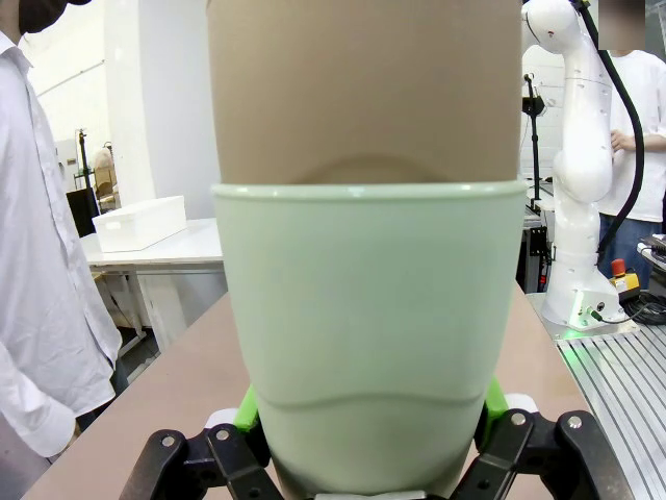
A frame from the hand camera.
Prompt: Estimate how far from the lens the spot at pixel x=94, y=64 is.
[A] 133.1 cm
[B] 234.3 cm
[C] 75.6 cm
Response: [B] 234.3 cm

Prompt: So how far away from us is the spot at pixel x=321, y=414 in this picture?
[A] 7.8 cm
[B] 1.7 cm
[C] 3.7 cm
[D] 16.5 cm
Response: [A] 7.8 cm

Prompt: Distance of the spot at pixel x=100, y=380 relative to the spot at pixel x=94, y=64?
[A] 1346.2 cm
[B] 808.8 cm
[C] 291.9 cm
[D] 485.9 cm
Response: [C] 291.9 cm

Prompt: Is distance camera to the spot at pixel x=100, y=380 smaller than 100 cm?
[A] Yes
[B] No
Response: [A] Yes

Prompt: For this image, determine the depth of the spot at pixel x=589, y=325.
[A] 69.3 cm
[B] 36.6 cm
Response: [A] 69.3 cm

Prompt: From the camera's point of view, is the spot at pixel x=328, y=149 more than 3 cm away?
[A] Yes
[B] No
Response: [A] Yes

